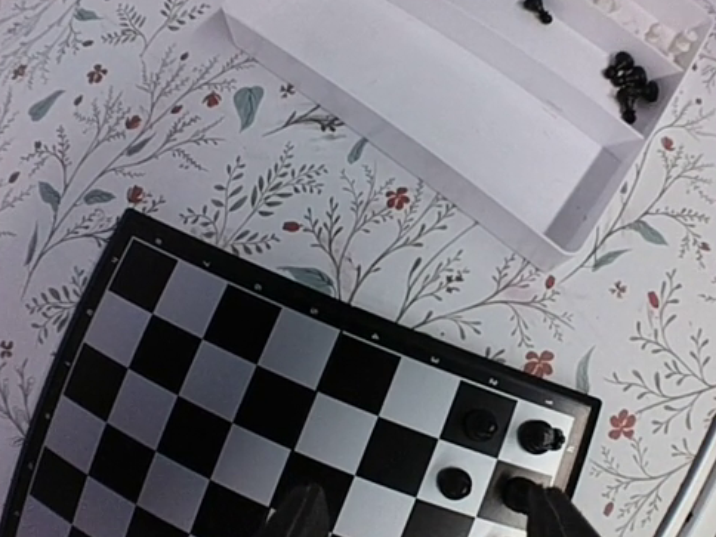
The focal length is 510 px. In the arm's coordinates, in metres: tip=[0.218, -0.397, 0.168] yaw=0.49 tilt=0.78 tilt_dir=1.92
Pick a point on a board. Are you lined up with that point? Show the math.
Board: at (215, 386)
Going straight down, the gripper lands at: (386, 457)
Offset right in the image ≈ -0.085 m
Offset up in the image ≈ 0.030 m
Image right, in the arm's axes = (cos(yaw), sin(yaw)) = (cos(0.49), sin(0.49)) = (0.882, 0.471)
Image up, in the arm's axes = (-sin(yaw), cos(yaw)) = (-0.471, 0.882)
Move = offset right × image right + offset up × image up = -0.085 × (0.882, 0.471) + 0.030 × (-0.471, 0.882) = (-0.089, -0.014) m
New position = tip + move = (0.218, -0.397) + (-0.089, -0.014) = (0.129, -0.411) m
Length of the move = √((-0.089)² + (-0.014)²) = 0.090 m
Lined up (within 0.02 m)? 0.090 ≥ 0.02, so no
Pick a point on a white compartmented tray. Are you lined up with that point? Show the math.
White compartmented tray: at (491, 102)
Going straight down, the gripper lands at: (386, 457)
Offset right in the image ≈ 0.063 m
Offset up in the image ≈ 0.211 m
Image right, in the arm's axes = (cos(yaw), sin(yaw)) = (cos(0.49), sin(0.49)) = (0.882, 0.471)
Image up, in the arm's axes = (-sin(yaw), cos(yaw)) = (-0.471, 0.882)
Move = offset right × image right + offset up × image up = 0.063 × (0.882, 0.471) + 0.211 × (-0.471, 0.882) = (-0.044, 0.216) m
New position = tip + move = (0.218, -0.397) + (-0.044, 0.216) = (0.174, -0.181) m
Length of the move = √((-0.044)² + 0.216²) = 0.220 m
Lined up (within 0.02 m)? 0.220 ≥ 0.02, so no
